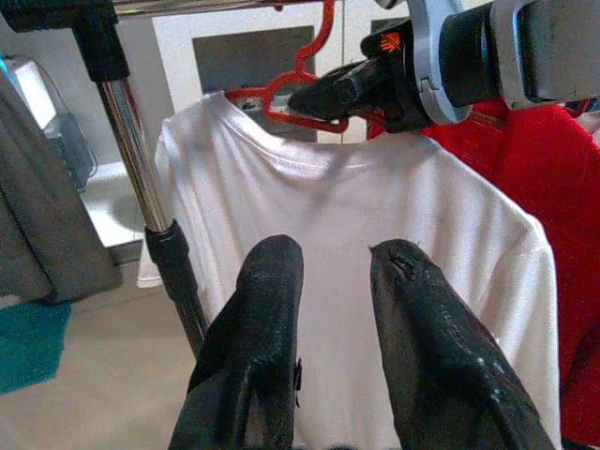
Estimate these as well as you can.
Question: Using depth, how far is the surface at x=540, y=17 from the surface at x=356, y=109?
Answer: 11 cm.

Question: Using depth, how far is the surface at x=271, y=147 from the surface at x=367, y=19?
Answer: 54 cm.

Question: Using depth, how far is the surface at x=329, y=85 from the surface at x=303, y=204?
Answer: 12 cm.

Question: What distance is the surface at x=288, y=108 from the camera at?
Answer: 32 cm.

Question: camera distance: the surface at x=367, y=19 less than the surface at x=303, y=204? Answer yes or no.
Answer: No.

